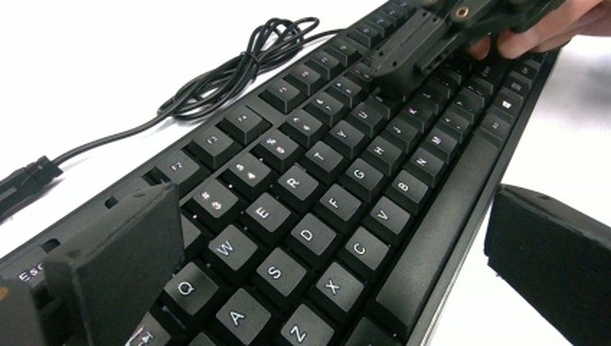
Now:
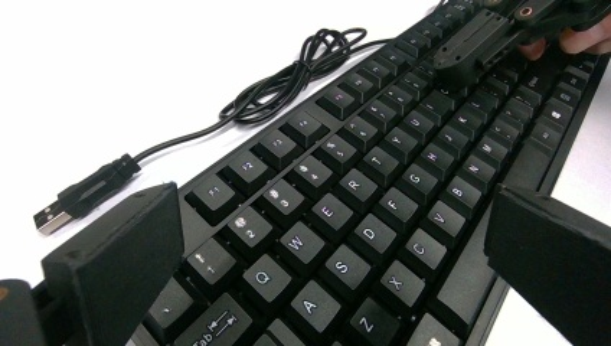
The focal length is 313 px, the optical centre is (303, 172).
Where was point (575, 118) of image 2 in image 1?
[525, 108]
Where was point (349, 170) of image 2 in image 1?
[289, 168]
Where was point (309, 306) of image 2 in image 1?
[235, 317]
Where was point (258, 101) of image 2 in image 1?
[200, 95]
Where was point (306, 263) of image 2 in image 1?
[235, 269]
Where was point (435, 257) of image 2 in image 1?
[376, 257]
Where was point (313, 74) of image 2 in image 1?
[262, 65]
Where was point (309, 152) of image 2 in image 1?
[247, 149]
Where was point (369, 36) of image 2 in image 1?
[322, 26]
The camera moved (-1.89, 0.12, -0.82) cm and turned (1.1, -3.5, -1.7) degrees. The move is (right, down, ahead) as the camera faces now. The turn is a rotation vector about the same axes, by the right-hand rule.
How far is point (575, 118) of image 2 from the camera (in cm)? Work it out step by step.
Same point in image 1: (525, 108)
Lens distortion: small
Without the rotation = (525, 108) rotated by (-1.1, 3.5, 1.7) degrees = (556, 119)
Disparity in x = 556 - 575 = -19 px
Pixels from centre = 556 - 303 = 253 px
Depth = (focal length * move right - pixels from centre * move ahead) / disparity = (313 * (-1.89) - 253 * (-0.82)) / (-19) = (-591.57 - (-207.46)) / (-19) = -384.11 / (-19) = 20.2 cm
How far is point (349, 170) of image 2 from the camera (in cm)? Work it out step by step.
Same point in image 1: (289, 168)
Lens distortion: small
Without the rotation = (289, 168) rotated by (-1.1, 3.5, 1.7) degrees = (308, 174)
Disparity in x = 308 - 349 = -41 px
Pixels from centre = 308 - 303 = 5 px
Depth = (focal length * move right - pixels from centre * move ahead) / disparity = (313 * (-1.89) - 5 * (-0.82)) / (-41) = (-591.57 - (-4.1)) / (-41) = -587.47 / (-41) = 14.3 cm
